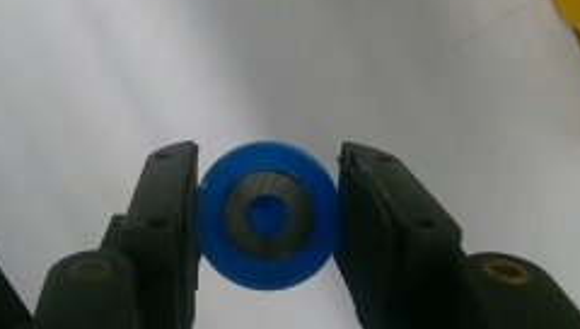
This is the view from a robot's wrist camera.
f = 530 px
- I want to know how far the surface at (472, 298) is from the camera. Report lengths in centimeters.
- About 6.8cm
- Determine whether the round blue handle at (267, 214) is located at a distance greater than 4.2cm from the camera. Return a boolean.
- True
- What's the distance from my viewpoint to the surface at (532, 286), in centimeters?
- About 7.0cm
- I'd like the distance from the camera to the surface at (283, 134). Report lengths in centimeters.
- About 24.0cm
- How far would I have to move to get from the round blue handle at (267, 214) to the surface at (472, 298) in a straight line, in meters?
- About 0.034m
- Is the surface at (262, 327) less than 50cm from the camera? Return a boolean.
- True
